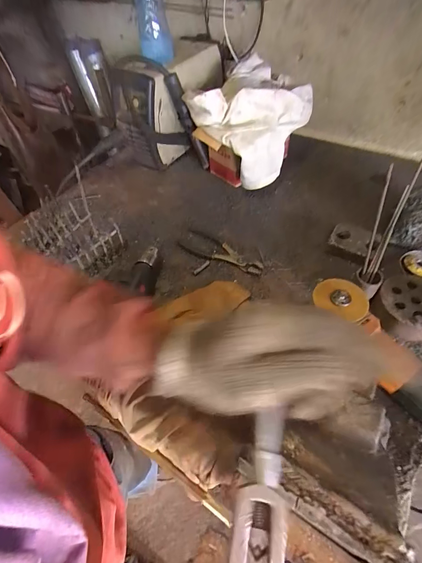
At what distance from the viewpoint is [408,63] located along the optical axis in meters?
0.650

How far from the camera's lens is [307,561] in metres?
0.183

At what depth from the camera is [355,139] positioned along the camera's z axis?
0.816 m

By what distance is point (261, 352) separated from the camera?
0.188 metres

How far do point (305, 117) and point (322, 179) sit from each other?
0.492ft

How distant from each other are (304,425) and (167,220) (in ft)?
1.828

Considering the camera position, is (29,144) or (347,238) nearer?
(347,238)

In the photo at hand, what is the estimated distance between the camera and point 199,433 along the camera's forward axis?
38.0cm

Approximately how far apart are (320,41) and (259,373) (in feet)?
2.765

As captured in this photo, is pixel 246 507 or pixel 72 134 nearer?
pixel 246 507

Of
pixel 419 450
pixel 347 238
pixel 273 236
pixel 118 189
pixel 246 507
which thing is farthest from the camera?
pixel 118 189

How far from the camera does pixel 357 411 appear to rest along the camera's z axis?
25.3 centimetres

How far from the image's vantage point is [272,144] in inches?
23.97

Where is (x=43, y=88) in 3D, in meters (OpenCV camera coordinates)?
(-0.659, -0.756, 1.124)

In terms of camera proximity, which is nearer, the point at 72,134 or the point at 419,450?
the point at 419,450

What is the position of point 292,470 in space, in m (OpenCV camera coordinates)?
(0.061, 0.141, 0.214)

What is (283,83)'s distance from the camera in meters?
0.670

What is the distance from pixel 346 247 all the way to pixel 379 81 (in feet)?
1.547

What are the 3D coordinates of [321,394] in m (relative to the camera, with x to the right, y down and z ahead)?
(0.072, 0.074, 0.187)

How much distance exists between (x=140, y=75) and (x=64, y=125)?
2.204ft

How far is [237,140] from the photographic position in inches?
23.54

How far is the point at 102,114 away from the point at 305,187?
0.841m

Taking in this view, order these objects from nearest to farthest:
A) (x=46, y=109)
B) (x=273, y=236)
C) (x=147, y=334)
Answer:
(x=147, y=334)
(x=273, y=236)
(x=46, y=109)
